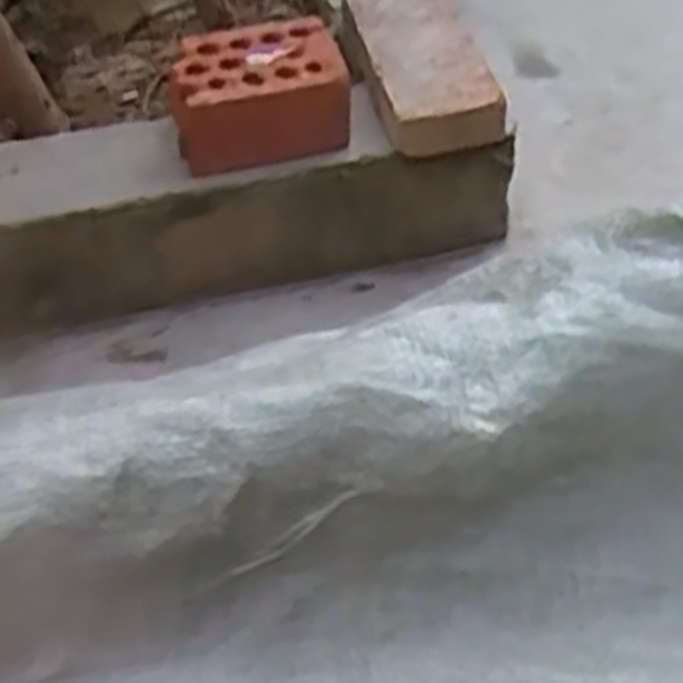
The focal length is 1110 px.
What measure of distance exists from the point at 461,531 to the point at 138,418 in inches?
4.91

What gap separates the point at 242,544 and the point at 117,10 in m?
0.99

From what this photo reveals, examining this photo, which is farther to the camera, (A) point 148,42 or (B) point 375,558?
(A) point 148,42

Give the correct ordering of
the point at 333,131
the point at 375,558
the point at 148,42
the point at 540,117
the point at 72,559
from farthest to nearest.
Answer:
the point at 540,117 > the point at 148,42 > the point at 333,131 > the point at 375,558 > the point at 72,559

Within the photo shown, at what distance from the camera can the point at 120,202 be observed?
98.1cm

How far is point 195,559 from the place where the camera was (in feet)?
1.23

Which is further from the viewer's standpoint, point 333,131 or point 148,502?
point 333,131

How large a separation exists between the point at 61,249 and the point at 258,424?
26.36 inches

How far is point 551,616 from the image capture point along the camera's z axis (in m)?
0.41

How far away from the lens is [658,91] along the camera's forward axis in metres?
1.36

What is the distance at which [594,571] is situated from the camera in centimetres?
41.7

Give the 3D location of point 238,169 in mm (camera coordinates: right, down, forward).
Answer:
(-94, -157, 990)

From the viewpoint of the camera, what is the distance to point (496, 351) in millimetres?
392

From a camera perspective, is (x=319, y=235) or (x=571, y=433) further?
(x=319, y=235)

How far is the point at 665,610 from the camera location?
416mm

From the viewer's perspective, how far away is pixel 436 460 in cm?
37.9

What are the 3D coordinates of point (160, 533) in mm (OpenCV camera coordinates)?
(-59, 62, 366)

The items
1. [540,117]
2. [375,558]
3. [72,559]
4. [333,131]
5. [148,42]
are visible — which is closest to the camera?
[72,559]

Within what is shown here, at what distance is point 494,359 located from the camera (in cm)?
39.0

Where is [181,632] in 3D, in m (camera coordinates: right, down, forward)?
(-0.055, 0.098, 0.384)

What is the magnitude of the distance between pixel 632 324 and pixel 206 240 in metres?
0.69

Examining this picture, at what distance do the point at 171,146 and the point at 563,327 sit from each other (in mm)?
677

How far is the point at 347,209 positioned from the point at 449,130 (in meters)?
0.13
